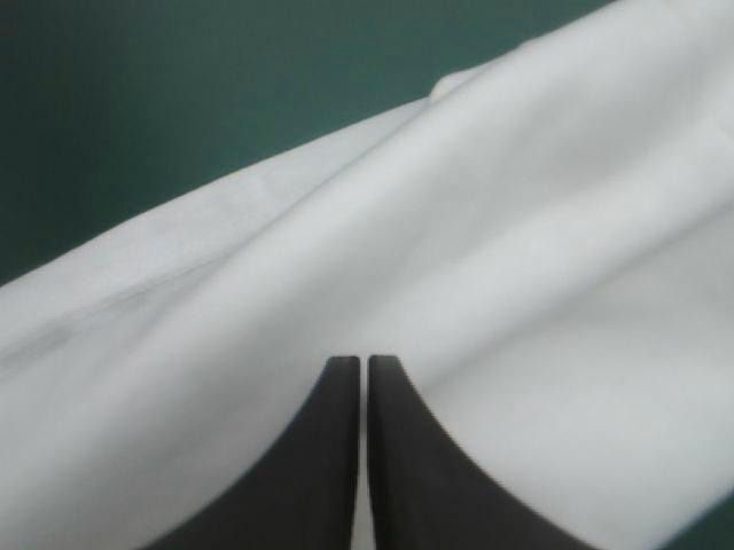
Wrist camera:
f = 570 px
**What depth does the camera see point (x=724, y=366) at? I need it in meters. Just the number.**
0.170

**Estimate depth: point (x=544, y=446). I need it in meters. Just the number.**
0.163

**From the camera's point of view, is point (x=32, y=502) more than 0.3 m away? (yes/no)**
no

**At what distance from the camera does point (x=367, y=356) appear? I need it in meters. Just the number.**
0.161

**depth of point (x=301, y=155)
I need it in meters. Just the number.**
0.170

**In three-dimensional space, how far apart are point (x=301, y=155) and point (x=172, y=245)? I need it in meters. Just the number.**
0.046

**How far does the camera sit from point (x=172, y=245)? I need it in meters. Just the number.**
0.164

